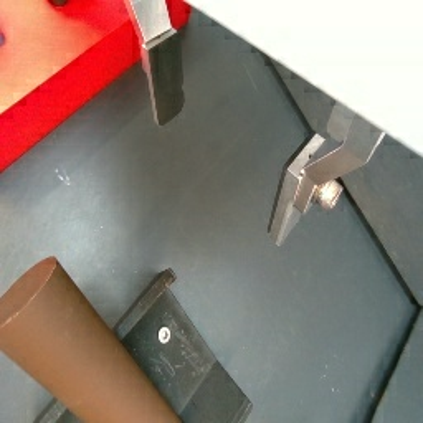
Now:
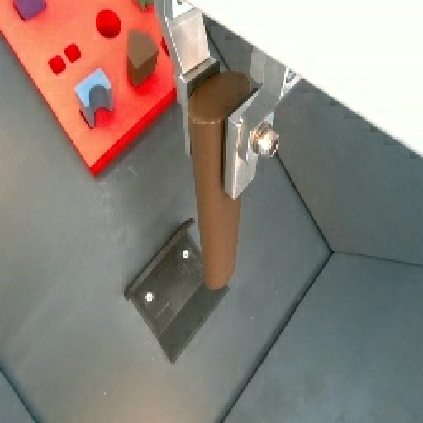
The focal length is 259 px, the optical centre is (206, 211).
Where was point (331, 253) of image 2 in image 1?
[417, 309]
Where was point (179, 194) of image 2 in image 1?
[153, 217]
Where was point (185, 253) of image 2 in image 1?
[164, 334]
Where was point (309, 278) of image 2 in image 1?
[385, 355]
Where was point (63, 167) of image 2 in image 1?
out of view
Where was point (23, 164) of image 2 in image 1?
out of view
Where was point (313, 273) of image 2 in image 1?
[390, 346]
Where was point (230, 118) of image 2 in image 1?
moved
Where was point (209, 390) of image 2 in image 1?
out of view
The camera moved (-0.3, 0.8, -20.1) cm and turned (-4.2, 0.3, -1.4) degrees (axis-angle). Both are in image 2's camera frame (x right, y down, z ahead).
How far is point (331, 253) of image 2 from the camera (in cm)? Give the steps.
Match in image 1: (417, 309)
Lens distortion: small, but non-square pixels can throw off triangulation
Depth by eye ≈ 51.6 cm
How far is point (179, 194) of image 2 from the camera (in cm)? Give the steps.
Match in image 1: (153, 217)
Lens distortion: small
Corrected for the turn = (153, 217) rotated by (4.2, -0.3, 1.4) degrees = (152, 197)
Disparity in x = 152 - 179 = -27 px
Pixels from centre = 152 - 206 = -54 px
Depth = (focal length × move right - pixels from centre × move ahead) / disparity = (259 × (-0.3) - (-54) × (-20.1)) / (-27) = (-77.7 - 1085.4) / (-27) = -1163.1 / (-27) = 43.1 cm
